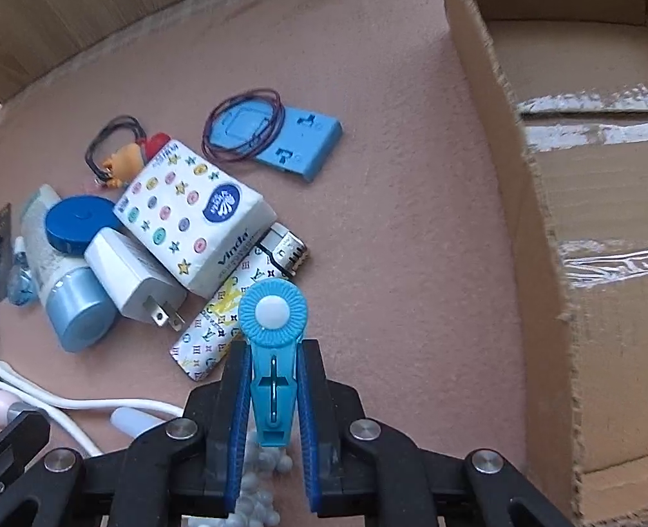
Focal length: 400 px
Taking depth into account, the spot at pixel (232,479) and the spot at pixel (116,388) are 0.152 m apart.
From where the picture was taken, the spot at pixel (411,184) is about 0.181 m away.
The nearer to the camera, of the spot at pixel (326,112) and the spot at pixel (499,113), is the spot at pixel (499,113).
The distance from the camera to the spot at pixel (272,190) is 0.200 m.
Of the spot at pixel (119,396) and the spot at pixel (232,479), the lower depth value goes to the spot at pixel (232,479).
The straight-line distance between the spot at pixel (326,112) and the spot at pixel (499,113) is 0.103 m.
